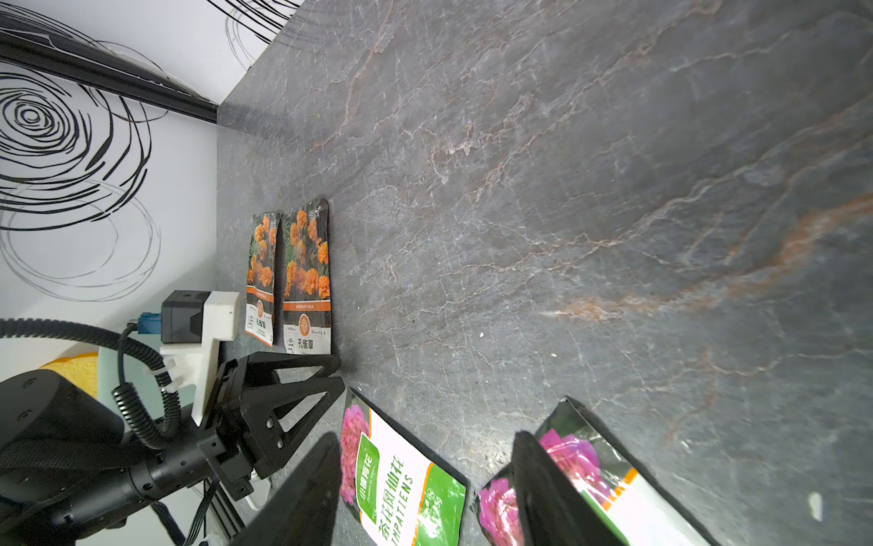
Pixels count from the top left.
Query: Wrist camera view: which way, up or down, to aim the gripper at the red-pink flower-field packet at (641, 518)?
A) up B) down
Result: B
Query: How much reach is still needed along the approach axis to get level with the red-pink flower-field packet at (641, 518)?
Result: 17 millimeters.
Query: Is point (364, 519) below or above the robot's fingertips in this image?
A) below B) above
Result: A
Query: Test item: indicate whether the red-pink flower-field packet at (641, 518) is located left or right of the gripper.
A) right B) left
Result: A
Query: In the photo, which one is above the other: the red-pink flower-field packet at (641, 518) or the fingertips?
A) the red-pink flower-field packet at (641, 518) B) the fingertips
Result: B
